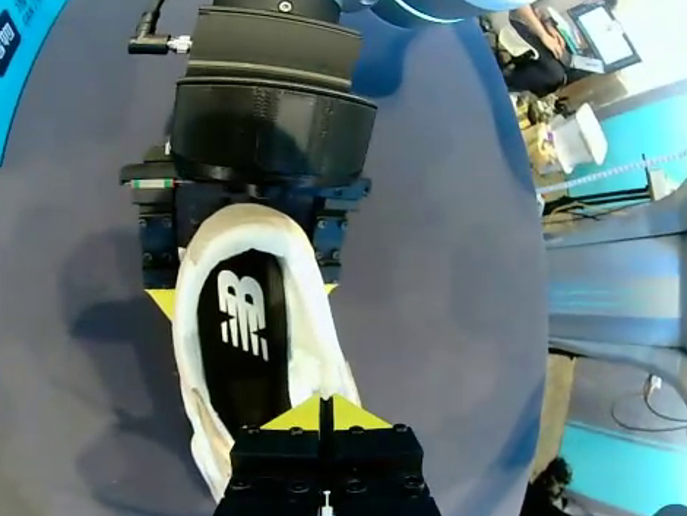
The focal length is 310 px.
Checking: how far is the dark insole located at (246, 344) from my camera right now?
18.4 centimetres
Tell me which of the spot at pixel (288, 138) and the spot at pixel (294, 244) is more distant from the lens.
the spot at pixel (294, 244)
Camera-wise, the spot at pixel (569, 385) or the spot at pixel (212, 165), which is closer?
the spot at pixel (212, 165)
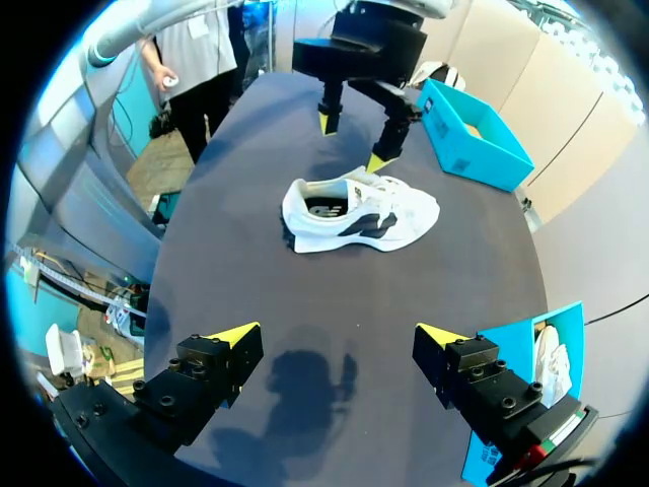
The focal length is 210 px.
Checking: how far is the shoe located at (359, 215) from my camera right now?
30.0 centimetres
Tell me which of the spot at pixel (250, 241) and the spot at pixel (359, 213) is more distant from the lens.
the spot at pixel (250, 241)
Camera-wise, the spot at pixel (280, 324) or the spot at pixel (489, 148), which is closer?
the spot at pixel (280, 324)
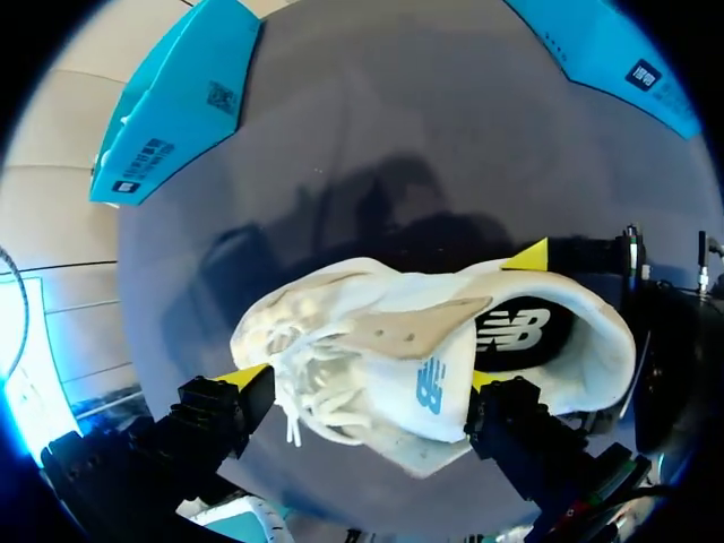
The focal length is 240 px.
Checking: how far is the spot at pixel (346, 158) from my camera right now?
19.6 centimetres
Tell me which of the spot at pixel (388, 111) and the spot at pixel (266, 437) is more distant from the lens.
the spot at pixel (266, 437)
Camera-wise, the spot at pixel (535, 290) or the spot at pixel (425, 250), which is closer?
the spot at pixel (535, 290)
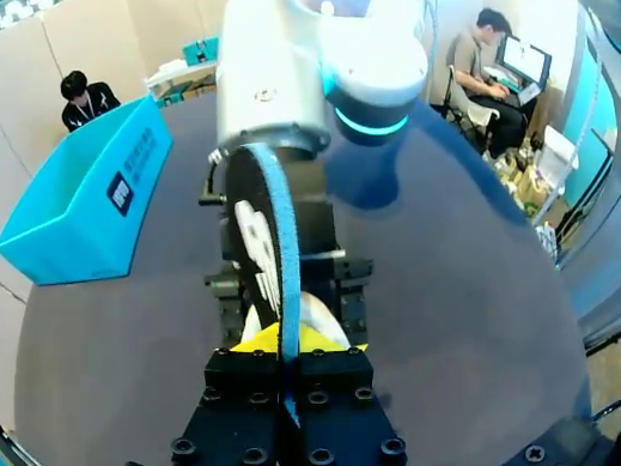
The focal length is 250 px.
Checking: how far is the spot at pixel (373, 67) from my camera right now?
18.2 centimetres
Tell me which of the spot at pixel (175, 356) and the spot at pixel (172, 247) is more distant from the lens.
the spot at pixel (172, 247)
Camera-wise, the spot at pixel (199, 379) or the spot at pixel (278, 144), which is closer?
the spot at pixel (278, 144)
